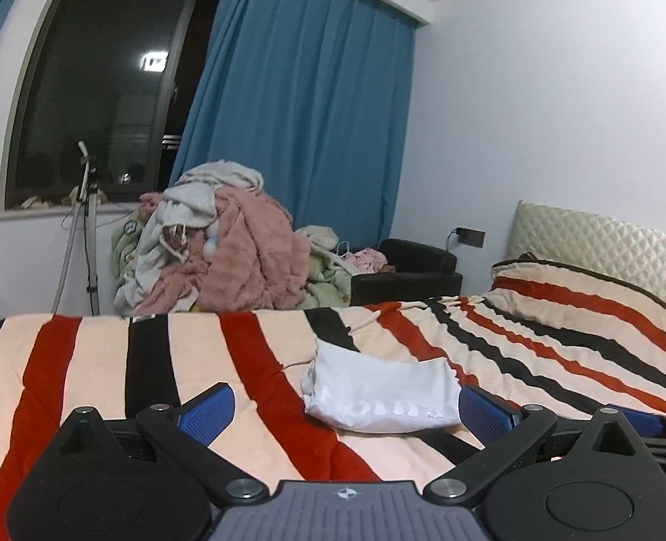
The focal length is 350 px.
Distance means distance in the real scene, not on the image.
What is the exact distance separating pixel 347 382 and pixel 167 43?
2106mm

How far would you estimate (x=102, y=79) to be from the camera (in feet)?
4.764

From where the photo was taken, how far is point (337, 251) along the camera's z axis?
2.244m

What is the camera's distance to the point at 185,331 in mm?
737

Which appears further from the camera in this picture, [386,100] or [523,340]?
[386,100]

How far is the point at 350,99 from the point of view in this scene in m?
2.134

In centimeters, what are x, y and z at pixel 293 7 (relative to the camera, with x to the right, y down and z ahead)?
(-26.0, -167.0, 173.9)

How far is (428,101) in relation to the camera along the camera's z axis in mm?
2108

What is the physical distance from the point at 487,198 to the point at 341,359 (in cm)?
147.6

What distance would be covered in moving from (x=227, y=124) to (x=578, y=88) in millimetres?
1843

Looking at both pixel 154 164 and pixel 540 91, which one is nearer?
pixel 540 91

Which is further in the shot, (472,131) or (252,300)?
(472,131)

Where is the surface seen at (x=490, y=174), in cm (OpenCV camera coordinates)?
(84.7, -54.1, 173.2)

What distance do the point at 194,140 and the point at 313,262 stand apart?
3.035 ft

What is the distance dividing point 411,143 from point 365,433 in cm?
214.6

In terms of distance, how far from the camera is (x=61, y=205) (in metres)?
1.467

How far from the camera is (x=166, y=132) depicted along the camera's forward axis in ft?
5.828

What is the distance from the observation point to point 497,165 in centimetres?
168.9

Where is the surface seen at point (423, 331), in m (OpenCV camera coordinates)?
(0.256, 0.170, 0.961)

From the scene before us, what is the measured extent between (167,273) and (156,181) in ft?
2.483

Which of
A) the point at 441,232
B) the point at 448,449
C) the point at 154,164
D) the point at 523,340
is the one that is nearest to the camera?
the point at 448,449

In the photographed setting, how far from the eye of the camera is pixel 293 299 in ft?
5.135

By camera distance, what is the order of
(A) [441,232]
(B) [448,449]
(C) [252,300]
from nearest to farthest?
(B) [448,449] < (C) [252,300] < (A) [441,232]
